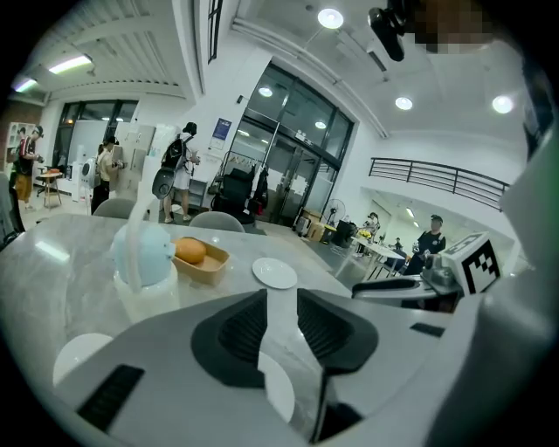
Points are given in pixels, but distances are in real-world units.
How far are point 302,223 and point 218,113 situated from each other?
327.5 centimetres

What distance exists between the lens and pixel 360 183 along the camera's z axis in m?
4.301

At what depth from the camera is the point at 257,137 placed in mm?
2851

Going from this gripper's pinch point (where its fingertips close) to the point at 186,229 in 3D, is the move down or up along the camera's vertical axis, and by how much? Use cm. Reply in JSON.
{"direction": "up", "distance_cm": 3.8}

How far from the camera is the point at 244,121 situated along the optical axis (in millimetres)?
2601

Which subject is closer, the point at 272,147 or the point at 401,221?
the point at 272,147

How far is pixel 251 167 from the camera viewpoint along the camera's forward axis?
280.4 cm

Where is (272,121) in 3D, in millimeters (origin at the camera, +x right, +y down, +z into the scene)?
(-161, -2596, 2790)

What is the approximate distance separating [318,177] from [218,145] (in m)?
2.934

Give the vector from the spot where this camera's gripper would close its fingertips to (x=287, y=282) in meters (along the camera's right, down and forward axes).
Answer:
(0.018, 0.126, 0.283)

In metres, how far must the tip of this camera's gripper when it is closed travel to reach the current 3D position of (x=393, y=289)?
0.151

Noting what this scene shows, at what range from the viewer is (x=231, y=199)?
2056mm

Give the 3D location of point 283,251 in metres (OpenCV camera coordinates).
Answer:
(0.019, 0.122, 0.615)

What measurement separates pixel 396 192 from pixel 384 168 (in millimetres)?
1107

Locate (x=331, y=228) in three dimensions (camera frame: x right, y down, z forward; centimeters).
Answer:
(146.8, 8.2, 357.0)

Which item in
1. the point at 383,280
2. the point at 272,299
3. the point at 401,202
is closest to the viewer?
the point at 383,280

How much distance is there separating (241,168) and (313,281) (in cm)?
287.4

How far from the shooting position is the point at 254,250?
0.527m

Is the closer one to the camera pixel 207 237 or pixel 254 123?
pixel 207 237

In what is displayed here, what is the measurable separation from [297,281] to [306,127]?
13.900ft

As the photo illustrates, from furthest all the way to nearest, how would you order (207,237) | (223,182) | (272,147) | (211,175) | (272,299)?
(272,147)
(211,175)
(223,182)
(207,237)
(272,299)

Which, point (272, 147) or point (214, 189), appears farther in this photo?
point (272, 147)

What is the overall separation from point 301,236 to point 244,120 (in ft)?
10.805

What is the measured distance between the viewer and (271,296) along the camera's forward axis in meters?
0.321

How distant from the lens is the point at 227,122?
2.271 metres

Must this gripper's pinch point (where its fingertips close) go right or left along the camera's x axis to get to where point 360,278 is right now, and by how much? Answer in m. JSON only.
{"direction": "right", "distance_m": 1.663}

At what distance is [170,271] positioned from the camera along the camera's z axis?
0.127 meters
